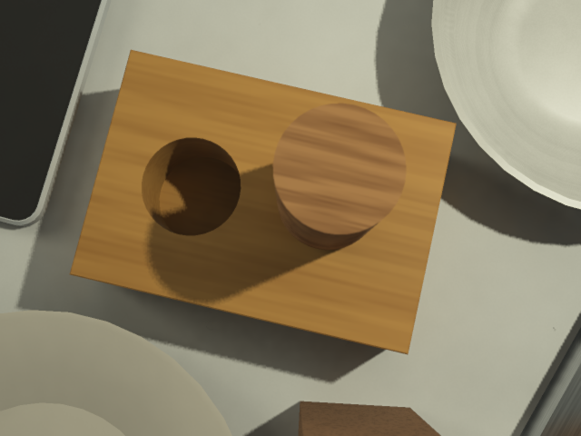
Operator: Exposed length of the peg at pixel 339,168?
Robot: 64 millimeters.
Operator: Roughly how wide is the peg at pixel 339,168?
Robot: 41 millimeters.
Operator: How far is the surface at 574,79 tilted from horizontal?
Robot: 0°.
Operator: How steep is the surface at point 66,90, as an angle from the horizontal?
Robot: 0°.
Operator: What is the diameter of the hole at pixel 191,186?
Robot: 40 millimeters.
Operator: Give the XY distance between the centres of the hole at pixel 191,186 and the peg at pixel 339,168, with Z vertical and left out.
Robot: 55 millimeters.
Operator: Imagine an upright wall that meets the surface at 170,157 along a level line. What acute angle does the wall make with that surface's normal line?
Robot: 90°.
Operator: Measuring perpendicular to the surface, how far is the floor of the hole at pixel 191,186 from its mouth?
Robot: 37 millimeters.
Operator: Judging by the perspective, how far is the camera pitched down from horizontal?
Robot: 83°.
